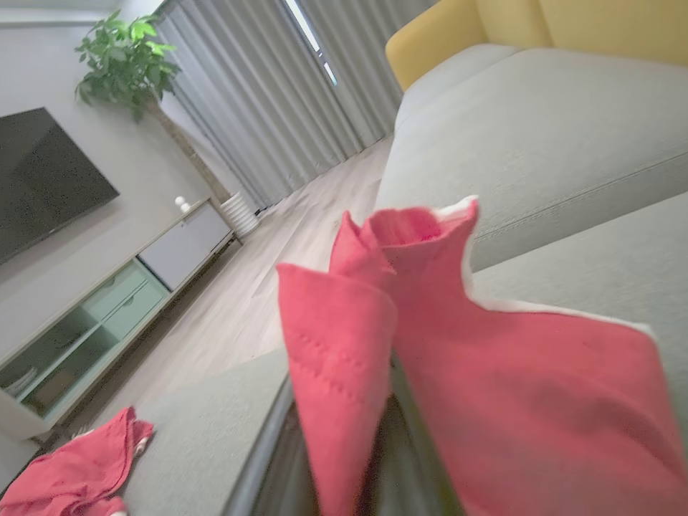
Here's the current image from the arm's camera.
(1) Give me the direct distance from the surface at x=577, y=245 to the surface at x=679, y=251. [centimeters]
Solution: roughly 7 centimetres
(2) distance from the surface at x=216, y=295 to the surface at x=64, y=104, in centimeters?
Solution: Close to 179 centimetres.
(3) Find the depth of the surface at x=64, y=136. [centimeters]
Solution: The depth is 236 centimetres.
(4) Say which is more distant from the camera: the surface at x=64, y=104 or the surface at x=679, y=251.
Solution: The surface at x=64, y=104, I'd say.
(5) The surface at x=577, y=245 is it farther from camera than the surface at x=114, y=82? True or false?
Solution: False.
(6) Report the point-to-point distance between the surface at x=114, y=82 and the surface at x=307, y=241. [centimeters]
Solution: Straight line: 208 centimetres.
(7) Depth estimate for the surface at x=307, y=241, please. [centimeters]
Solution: The surface at x=307, y=241 sits about 210 centimetres away.
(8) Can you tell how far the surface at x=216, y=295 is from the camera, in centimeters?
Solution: 228 centimetres or so.
